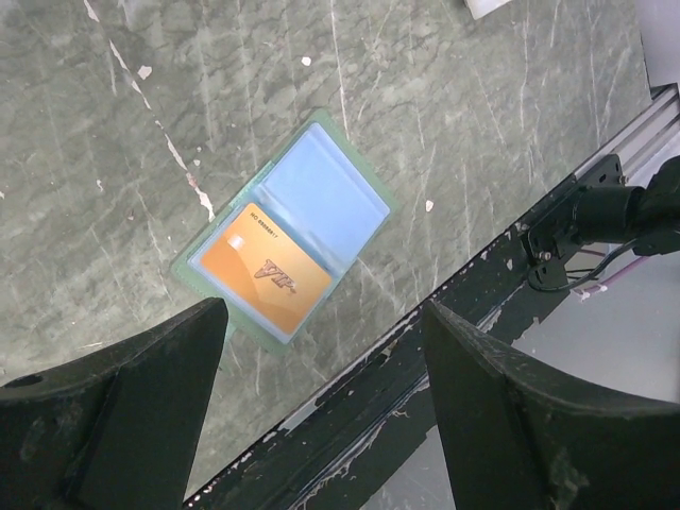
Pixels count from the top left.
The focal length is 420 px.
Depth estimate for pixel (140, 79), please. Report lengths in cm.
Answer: 25.0 cm
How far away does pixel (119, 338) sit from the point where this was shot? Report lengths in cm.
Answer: 25.6 cm
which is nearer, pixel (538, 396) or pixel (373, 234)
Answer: pixel (538, 396)
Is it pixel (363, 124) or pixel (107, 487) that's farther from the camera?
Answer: pixel (363, 124)
